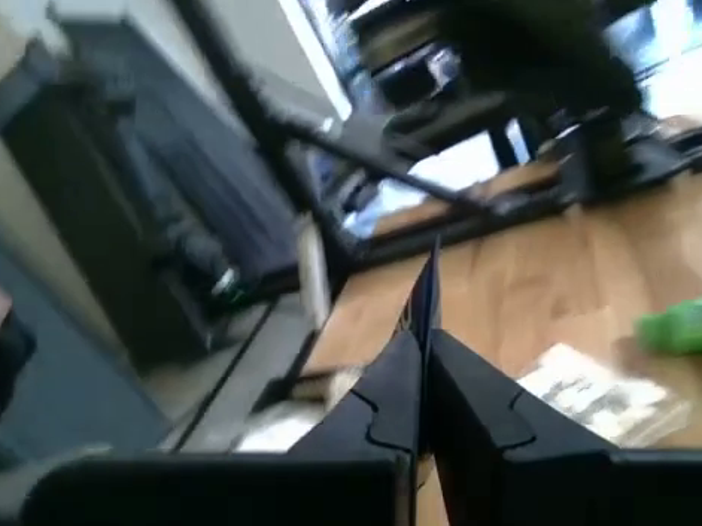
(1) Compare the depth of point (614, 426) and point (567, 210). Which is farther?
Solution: point (567, 210)
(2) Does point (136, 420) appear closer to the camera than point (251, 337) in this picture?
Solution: yep
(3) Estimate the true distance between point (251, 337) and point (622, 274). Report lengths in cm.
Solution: 252 centimetres
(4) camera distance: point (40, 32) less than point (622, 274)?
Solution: nope
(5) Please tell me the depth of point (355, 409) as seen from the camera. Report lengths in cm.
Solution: 7 centimetres
